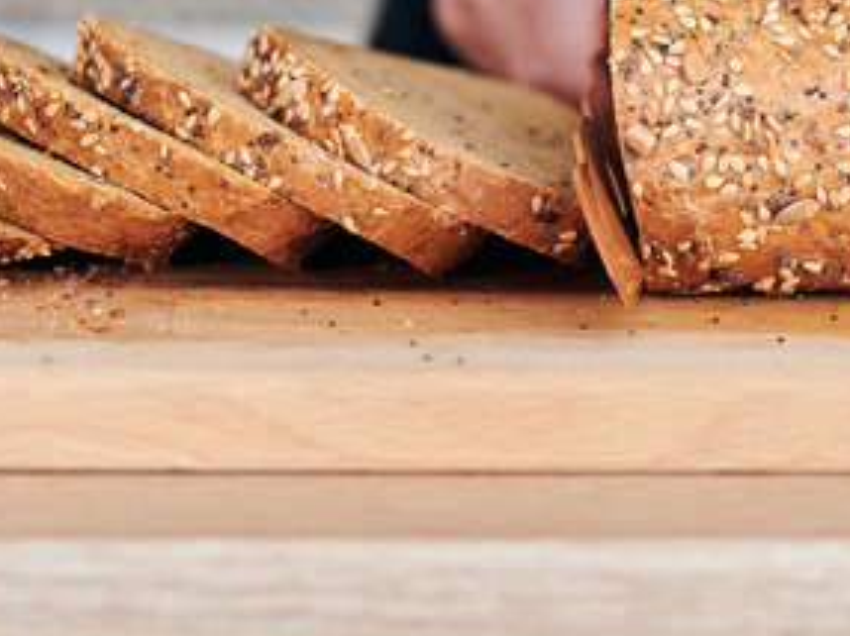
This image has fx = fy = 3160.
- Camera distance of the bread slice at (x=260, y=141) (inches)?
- 27.5 inches.
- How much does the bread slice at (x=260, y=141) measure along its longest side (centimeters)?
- 9.9 centimeters.
